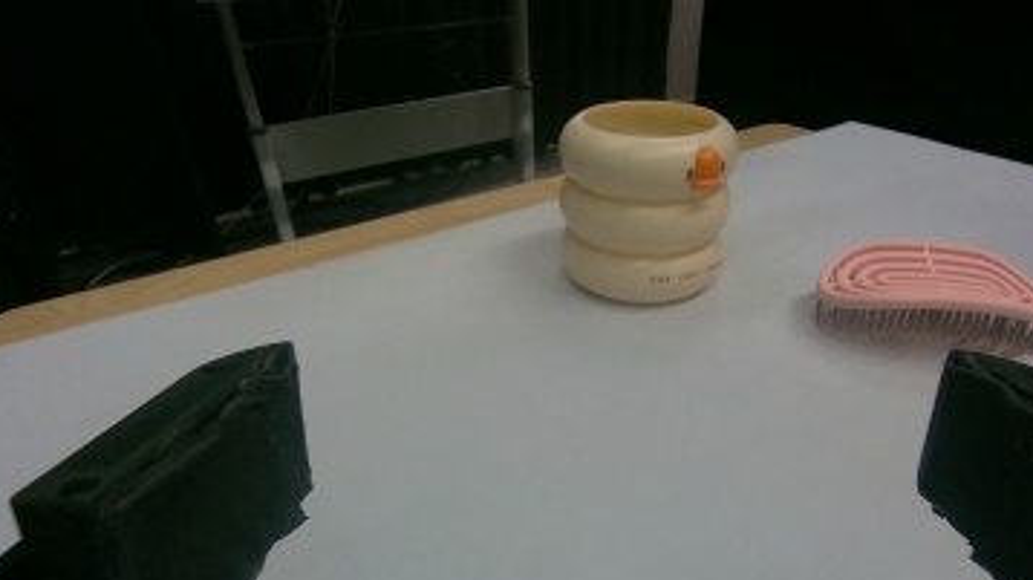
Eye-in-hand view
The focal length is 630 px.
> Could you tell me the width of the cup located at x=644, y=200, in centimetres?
approx. 9.6 centimetres
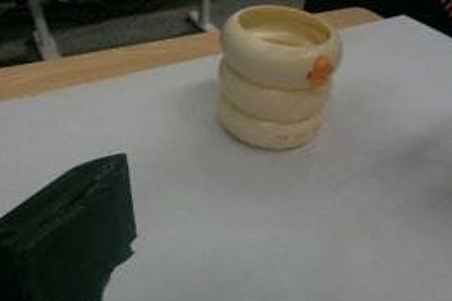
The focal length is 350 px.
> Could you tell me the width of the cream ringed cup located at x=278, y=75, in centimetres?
approx. 9.5 centimetres
